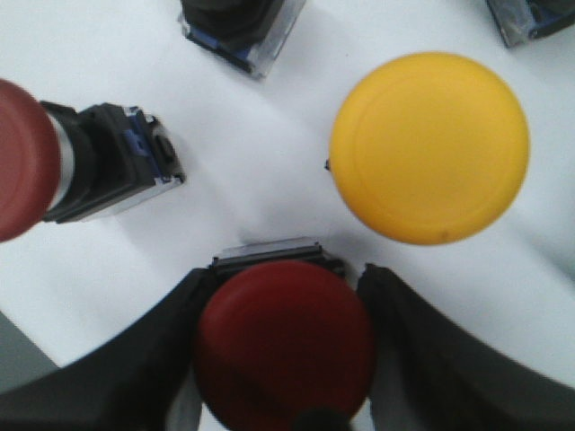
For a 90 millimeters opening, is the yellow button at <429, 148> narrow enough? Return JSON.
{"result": true}
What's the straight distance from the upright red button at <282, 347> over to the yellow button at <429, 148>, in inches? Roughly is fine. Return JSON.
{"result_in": 2}
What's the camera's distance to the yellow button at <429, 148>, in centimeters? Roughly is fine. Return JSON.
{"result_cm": 9}
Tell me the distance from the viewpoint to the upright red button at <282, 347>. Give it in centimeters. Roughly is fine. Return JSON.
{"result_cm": 9}
